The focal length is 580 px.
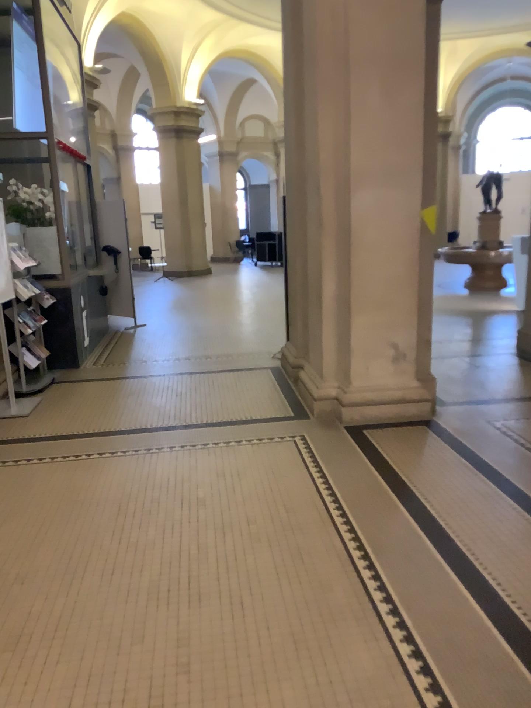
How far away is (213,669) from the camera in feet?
6.76

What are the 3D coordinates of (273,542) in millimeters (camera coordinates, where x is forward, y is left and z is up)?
(2865, -46, -960)

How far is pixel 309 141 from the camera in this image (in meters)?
4.38

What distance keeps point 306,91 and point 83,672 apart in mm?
3864

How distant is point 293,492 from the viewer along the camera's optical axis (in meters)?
3.39

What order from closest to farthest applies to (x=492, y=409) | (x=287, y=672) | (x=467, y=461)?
1. (x=287, y=672)
2. (x=467, y=461)
3. (x=492, y=409)

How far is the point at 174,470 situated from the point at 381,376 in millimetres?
1752

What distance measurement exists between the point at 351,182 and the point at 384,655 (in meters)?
3.08

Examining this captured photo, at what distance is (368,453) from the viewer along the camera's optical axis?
392cm

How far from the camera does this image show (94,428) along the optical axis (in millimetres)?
4535

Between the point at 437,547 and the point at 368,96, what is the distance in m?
2.97

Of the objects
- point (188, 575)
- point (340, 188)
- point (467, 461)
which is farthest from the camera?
point (340, 188)

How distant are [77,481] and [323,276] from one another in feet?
7.73

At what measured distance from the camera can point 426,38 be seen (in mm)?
3996

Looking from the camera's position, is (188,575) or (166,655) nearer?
(166,655)

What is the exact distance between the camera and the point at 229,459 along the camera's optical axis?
12.8 ft

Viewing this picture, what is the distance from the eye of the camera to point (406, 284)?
14.3 ft

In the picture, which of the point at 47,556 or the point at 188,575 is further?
the point at 47,556

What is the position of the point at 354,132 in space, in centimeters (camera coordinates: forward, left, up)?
(409, -63, 149)

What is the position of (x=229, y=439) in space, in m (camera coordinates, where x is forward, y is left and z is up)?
(4.23, 0.25, -0.68)

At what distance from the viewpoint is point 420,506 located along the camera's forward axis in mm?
3170

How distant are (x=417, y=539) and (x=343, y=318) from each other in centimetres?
195

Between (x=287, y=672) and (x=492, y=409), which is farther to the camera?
(x=492, y=409)
